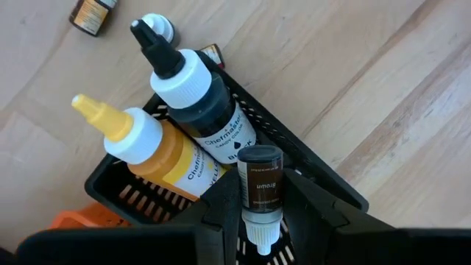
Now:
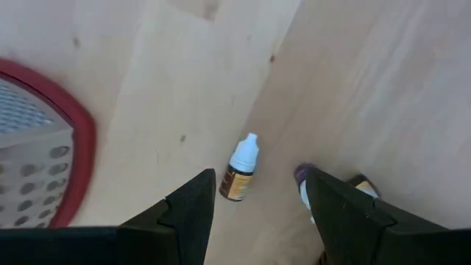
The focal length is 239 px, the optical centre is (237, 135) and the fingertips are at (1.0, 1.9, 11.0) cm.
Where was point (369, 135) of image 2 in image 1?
out of view
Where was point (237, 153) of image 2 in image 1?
out of view
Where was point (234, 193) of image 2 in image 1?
[81, 18]
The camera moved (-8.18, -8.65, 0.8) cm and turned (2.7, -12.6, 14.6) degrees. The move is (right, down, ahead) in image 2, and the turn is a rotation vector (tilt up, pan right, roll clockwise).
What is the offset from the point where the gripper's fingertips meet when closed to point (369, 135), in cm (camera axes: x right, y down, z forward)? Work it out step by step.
Match in image 1: out of view, so can't triangulate
Depth ~ 15.7 cm
Right of the camera = (x - centre x) * depth / focal length = (369 - 237) * 15.7 / 239 = 8.7 cm
Down from the camera = (y - centre y) * depth / focal length = (135 - 135) * 15.7 / 239 = 0.0 cm
Offset = (right, down, depth) - fingertips = (8.7, 0.0, 15.7) - (1.0, 1.9, 11.0) = (7.7, -1.9, 4.7) cm
If I closed now, would that point be between the fingertips? no
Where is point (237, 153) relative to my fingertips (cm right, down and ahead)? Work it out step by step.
Match in image 1: out of view, so can't triangulate
Depth ~ 15.9 cm
Right of the camera = (x - centre x) * depth / focal length = (237 - 237) * 15.9 / 239 = 0.0 cm
Down from the camera = (y - centre y) * depth / focal length = (153 - 135) * 15.9 / 239 = 1.2 cm
Offset = (right, down, depth) - fingertips = (0.0, 1.2, 15.9) - (1.0, 1.9, 11.0) = (-1.0, -0.7, 4.9) cm
If I closed now, would that point be between the fingertips? no
